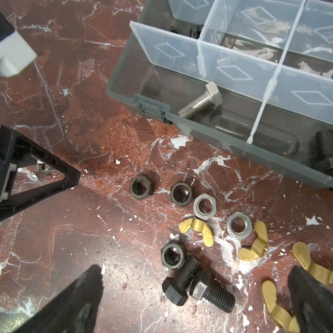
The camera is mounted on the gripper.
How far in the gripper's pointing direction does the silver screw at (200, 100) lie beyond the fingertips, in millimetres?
149 millimetres

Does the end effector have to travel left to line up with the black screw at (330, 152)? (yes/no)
No

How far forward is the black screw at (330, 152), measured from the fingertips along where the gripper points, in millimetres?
97 millimetres

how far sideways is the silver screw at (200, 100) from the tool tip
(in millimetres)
Right by 11 millimetres

